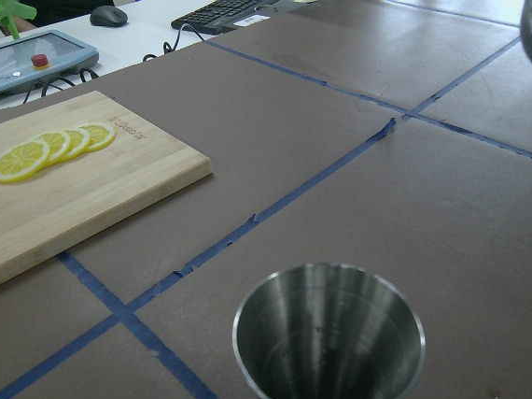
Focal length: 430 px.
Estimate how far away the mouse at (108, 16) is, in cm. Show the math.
True span ~ 9.4 cm
Opposite edges: (91, 16), (127, 16)
Span in pixels = 127 - 91 = 36 px
Depth = focal length * true span / span in pixels = 430 * 9.4 / 36 = 112.3 cm
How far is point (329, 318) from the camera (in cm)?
15.4
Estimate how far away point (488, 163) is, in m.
0.441
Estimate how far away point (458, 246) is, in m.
0.352
